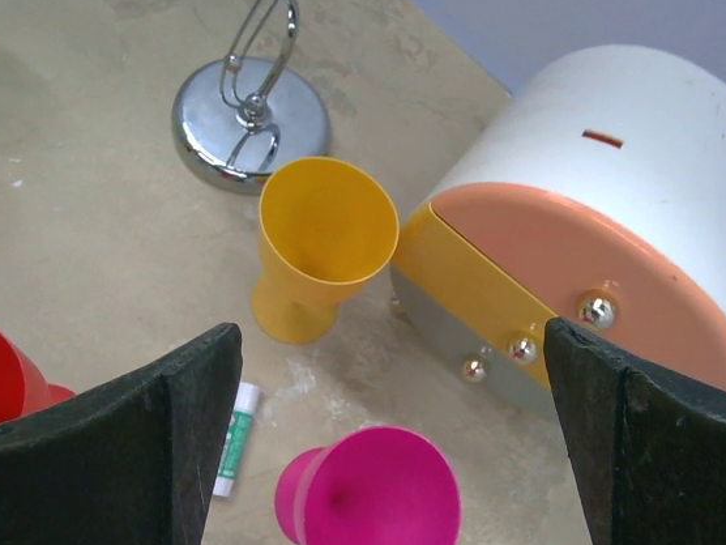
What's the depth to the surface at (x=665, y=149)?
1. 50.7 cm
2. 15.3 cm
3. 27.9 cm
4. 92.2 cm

3.

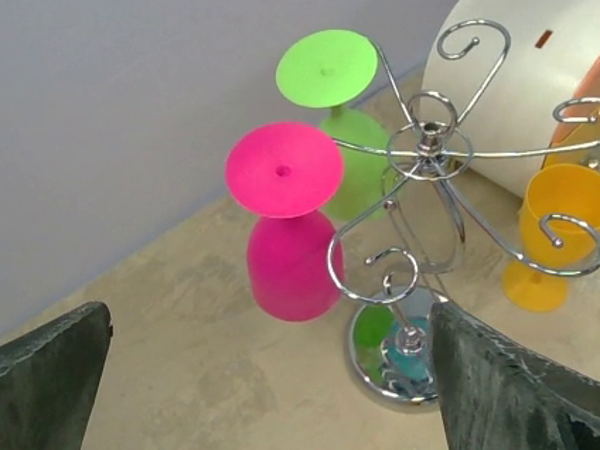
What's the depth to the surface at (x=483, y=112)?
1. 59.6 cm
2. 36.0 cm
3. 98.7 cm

1.

